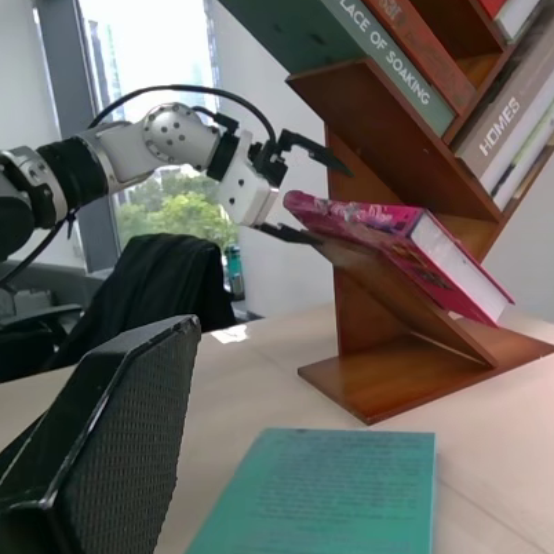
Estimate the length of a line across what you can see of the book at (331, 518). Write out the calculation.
Actual span ≈ 15.6 cm
Opposite edges: (207, 518), (432, 518)
Span in pixels = 432 - 207 = 225 px
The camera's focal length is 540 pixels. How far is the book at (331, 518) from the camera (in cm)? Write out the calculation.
Depth = focal length * actual span / span in pixels = 540 * 15.6 / 225 = 37.4 cm
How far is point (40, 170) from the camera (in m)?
0.433
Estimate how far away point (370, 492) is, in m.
0.390
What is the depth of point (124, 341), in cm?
8.6
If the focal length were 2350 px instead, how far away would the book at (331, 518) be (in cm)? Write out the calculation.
Depth = focal length * actual span / span in pixels = 2350 * 15.6 / 225 = 162.9 cm
